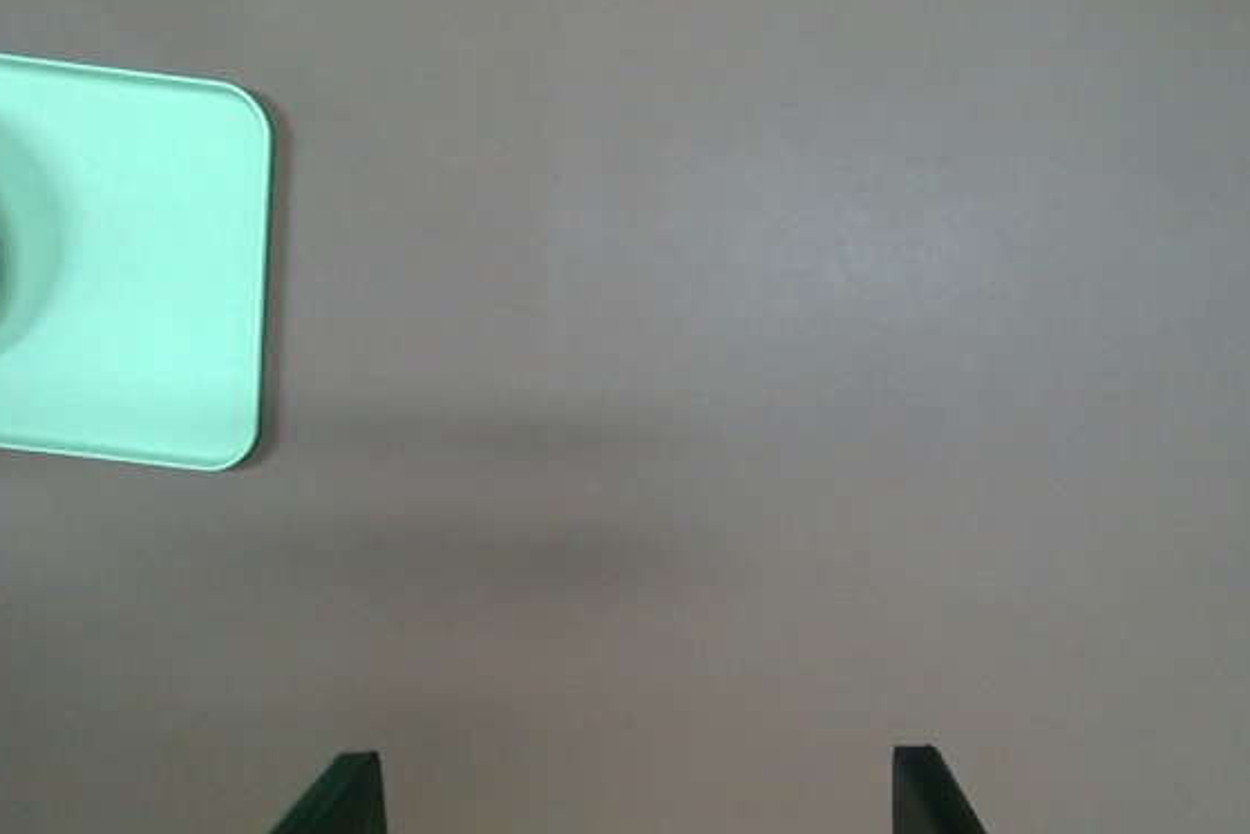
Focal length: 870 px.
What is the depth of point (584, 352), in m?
0.609
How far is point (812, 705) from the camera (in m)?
0.644
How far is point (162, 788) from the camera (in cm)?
65.4
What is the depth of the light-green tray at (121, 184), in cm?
60.0
